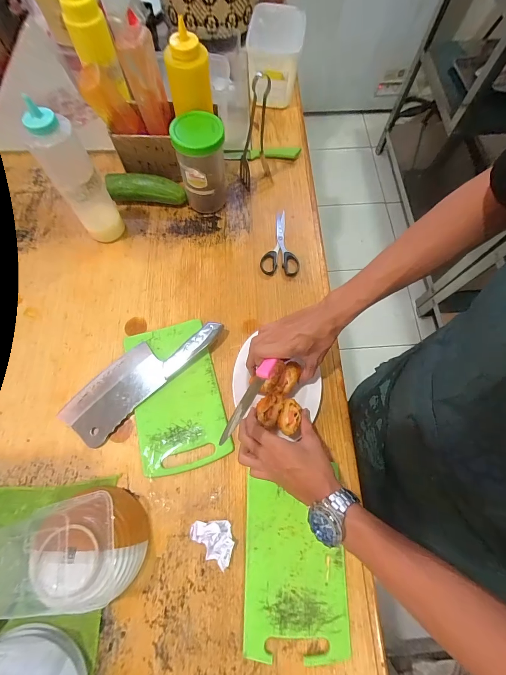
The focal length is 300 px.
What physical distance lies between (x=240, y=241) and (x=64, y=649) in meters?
0.654

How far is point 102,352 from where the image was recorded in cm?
52.5

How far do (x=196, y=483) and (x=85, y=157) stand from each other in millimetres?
519

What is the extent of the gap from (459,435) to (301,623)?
12.74 inches

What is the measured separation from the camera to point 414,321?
141.7cm

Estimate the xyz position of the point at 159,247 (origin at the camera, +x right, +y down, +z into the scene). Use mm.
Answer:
(-185, -179, 598)

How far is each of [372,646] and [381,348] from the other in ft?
3.806

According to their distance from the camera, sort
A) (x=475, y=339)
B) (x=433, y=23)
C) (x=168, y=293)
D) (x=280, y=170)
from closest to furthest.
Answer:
(x=475, y=339) < (x=168, y=293) < (x=280, y=170) < (x=433, y=23)

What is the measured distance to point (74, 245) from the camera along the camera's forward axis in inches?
23.35

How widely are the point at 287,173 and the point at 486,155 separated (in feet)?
3.984

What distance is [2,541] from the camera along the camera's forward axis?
37.4 centimetres

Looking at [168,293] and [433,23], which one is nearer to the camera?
[168,293]

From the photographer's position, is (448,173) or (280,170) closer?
(280,170)

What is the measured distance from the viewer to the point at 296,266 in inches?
22.97

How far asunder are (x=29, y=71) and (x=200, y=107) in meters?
0.504

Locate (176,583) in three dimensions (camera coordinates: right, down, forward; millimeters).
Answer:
(-104, 335, 411)

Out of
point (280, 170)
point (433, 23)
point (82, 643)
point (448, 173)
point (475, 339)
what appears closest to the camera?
point (475, 339)

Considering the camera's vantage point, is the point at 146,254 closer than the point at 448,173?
Yes

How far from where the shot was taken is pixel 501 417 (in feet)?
0.869

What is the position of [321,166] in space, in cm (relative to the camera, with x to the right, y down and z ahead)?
(41.5, -103.2, 181.4)

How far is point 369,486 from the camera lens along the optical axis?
52.2cm

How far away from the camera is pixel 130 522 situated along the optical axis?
1.382 ft

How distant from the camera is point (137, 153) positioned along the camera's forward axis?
0.586m
